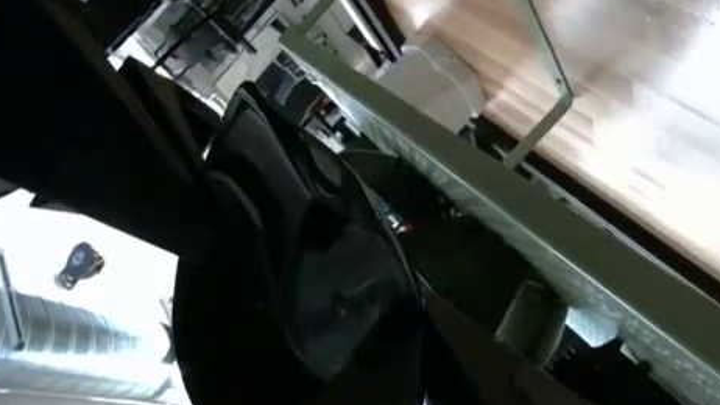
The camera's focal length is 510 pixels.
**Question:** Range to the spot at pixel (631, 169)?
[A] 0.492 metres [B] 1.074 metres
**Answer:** A

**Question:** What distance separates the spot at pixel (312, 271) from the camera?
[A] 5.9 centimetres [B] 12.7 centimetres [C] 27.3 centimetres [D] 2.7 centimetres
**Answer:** B

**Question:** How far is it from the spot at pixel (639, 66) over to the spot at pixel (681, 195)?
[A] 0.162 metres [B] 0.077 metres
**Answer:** A

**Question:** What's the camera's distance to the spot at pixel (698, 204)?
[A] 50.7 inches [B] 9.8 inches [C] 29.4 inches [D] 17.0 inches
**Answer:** D

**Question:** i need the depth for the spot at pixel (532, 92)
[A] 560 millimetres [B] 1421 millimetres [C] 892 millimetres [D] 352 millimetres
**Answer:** A

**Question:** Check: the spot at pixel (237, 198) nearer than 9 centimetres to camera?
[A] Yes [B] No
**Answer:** B

